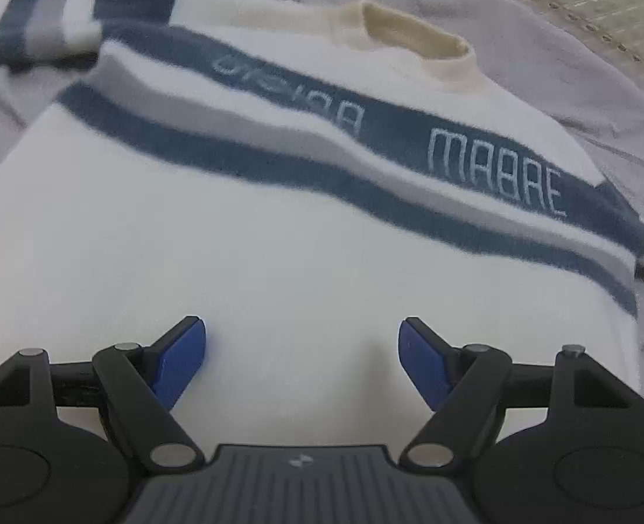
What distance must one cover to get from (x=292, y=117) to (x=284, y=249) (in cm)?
12.2

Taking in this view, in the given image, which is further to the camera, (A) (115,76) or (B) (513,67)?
(B) (513,67)

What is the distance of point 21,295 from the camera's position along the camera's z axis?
159mm

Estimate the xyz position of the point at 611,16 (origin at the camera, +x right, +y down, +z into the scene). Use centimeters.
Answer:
(74.5, -59.6, 79.3)

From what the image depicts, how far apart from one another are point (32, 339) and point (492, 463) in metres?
0.169

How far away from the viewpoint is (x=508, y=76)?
1.882 feet

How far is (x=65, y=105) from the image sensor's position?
0.790 ft

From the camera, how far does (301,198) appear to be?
0.831 ft

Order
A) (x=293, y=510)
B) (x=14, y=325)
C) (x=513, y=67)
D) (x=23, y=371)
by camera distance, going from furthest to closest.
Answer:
(x=513, y=67)
(x=14, y=325)
(x=23, y=371)
(x=293, y=510)

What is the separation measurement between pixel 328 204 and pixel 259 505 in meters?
0.213

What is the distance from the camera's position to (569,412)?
69 mm

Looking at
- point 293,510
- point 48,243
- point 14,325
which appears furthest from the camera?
point 48,243

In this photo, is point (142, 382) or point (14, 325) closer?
point (142, 382)

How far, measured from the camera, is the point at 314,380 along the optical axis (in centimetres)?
18.2

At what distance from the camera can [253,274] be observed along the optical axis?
0.687 ft

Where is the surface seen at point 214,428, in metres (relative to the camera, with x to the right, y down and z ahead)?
(-0.040, 0.064, 0.156)

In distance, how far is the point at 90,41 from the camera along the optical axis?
0.944ft

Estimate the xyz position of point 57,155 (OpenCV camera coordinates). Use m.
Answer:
(-0.154, -0.060, 0.216)

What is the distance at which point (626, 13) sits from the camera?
30.75 inches

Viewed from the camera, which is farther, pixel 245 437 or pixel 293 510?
pixel 245 437

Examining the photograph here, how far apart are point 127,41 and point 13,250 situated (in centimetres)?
21.0

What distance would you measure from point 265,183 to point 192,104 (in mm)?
89

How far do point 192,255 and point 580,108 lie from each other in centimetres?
66.8
